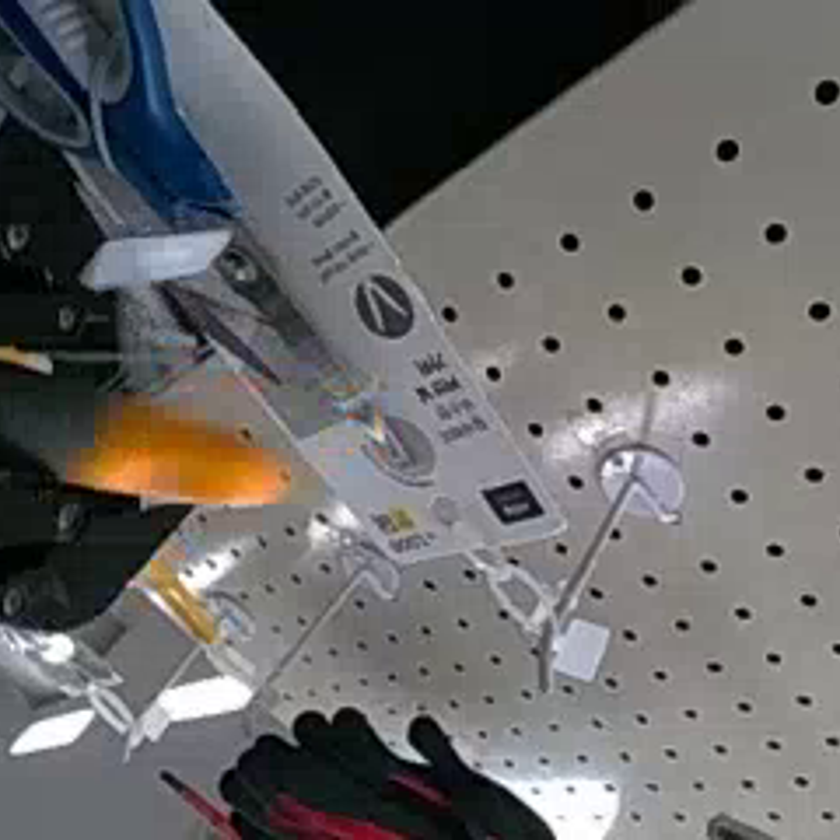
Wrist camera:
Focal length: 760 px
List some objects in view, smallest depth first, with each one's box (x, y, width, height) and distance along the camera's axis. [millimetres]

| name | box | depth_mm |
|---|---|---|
| metal pegboard hook | [536, 444, 150, 249] | 296 |
| black and red glove | [220, 707, 333, 133] | 316 |
| metal pegboard hook | [248, 532, 151, 182] | 397 |

